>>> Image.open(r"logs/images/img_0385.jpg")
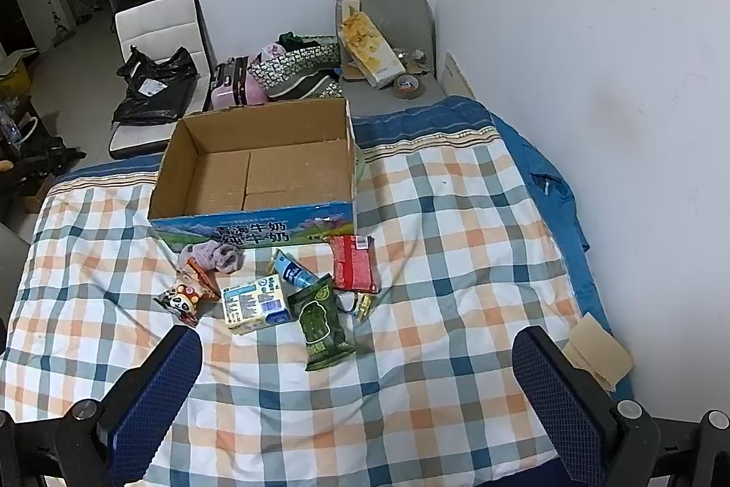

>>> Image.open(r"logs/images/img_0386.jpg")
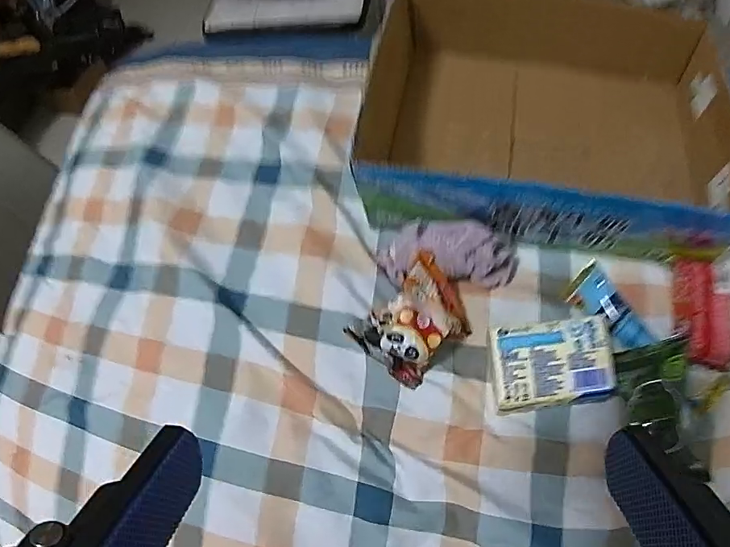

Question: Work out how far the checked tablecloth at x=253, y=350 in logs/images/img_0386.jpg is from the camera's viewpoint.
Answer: The distance between the lens and the checked tablecloth at x=253, y=350 in logs/images/img_0386.jpg is 39.9 centimeters.

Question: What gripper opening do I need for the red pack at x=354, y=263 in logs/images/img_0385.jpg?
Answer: The real-world width of the red pack at x=354, y=263 in logs/images/img_0385.jpg is close to 6.3 centimeters.

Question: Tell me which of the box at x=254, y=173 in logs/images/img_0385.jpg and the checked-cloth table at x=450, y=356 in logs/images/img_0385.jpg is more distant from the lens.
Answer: Checking the box at x=254, y=173 in logs/images/img_0385.jpg against the checked-cloth table at x=450, y=356 in logs/images/img_0385.jpg, the farther from the camera turns out to be the box.

